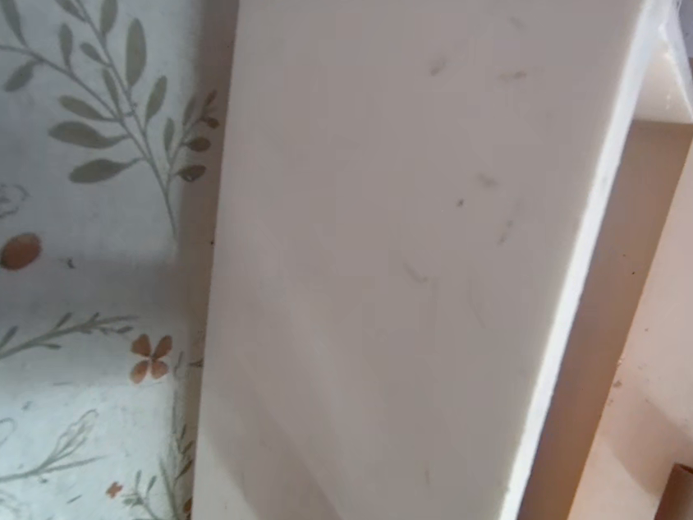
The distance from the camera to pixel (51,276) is 0.110m.
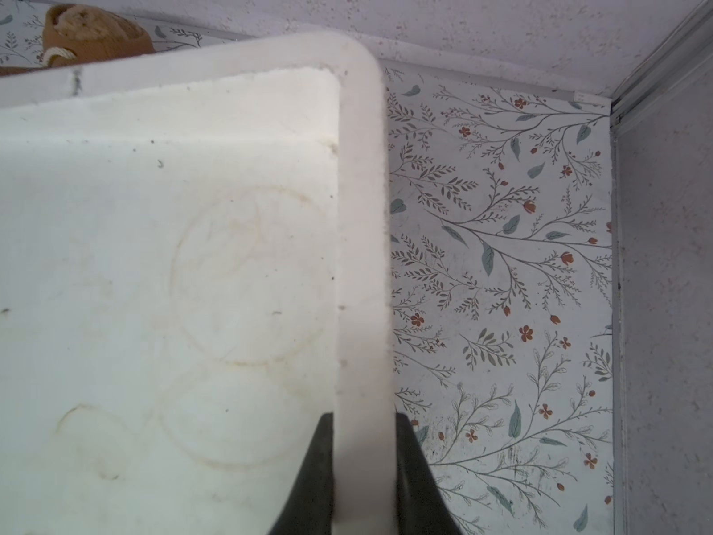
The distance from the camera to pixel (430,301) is 0.358m.
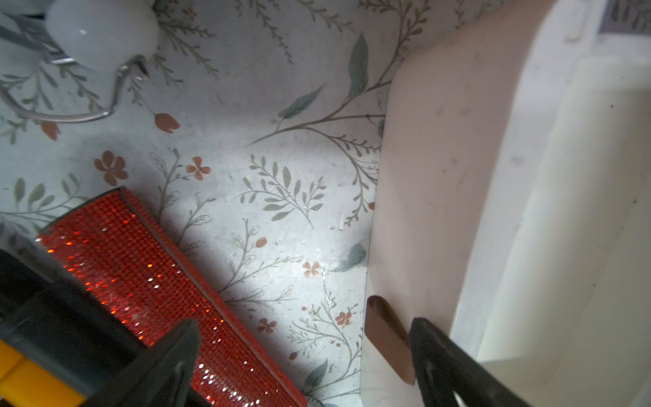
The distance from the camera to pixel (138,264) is 0.114m.
